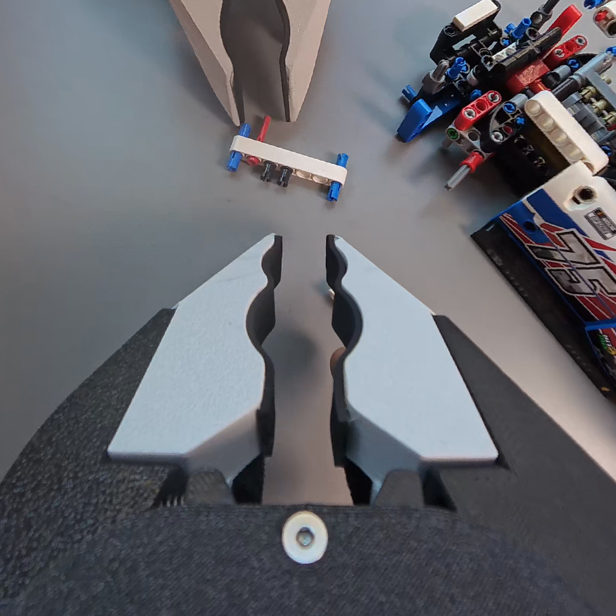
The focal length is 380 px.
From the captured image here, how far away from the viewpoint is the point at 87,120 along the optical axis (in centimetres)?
16.5

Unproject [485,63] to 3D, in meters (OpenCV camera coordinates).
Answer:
(0.083, -0.116, 0.166)

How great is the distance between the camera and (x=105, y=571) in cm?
5.0

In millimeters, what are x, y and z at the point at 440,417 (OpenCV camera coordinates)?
(24, 19, 72)

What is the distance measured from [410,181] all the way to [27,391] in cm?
18.8

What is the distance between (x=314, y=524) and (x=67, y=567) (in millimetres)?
31

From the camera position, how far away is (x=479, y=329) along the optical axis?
0.580ft

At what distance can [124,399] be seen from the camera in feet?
0.244

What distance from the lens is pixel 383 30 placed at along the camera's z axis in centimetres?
19.4

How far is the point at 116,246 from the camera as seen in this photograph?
16.0cm

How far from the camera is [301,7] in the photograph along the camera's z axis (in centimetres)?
13.8

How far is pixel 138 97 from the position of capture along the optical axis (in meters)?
0.170

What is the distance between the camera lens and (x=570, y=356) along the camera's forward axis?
7.05 inches

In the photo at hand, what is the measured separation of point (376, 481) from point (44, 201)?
0.556ft

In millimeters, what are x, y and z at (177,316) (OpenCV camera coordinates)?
(-32, 1, 93)
